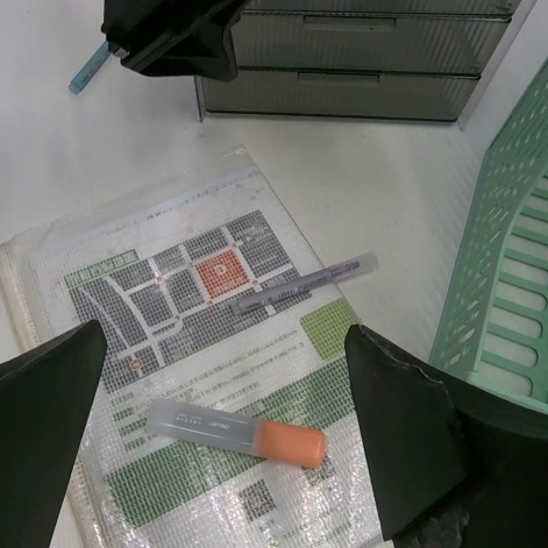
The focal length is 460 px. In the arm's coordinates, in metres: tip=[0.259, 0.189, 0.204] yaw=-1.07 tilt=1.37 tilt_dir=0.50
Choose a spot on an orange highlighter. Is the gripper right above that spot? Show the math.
Orange highlighter: pixel (298, 446)
Spot straight below the gripper: (232, 428)
Error right in the picture ≈ 0.042 m
Error up in the picture ≈ -0.011 m
Picture right, in the arm's axes = (cos(yaw), sin(yaw)) = (cos(-1.07), sin(-1.07)) = (0.480, -0.877)
Picture up, in the arm's axes = (-sin(yaw), cos(yaw)) = (0.877, 0.480)
Move = error right × picture right + error up × picture up = 0.042 × (0.480, -0.877) + (-0.011) × (0.877, 0.480) = (0.011, -0.042) m
Goal = tip + move = (0.259, 0.189) + (0.011, -0.042) = (0.270, 0.147) m
Distance to move = √(0.011² + (-0.042)²) = 0.043 m
Lined up (within 0.02 m)? 0.043 ≥ 0.02, so no
